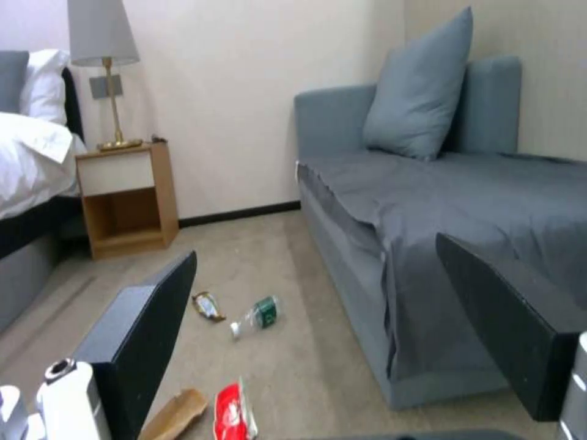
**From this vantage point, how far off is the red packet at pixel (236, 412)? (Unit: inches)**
25.1

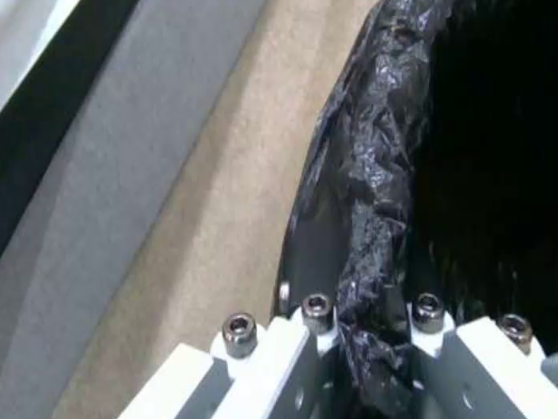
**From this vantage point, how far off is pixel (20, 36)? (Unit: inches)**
11.9

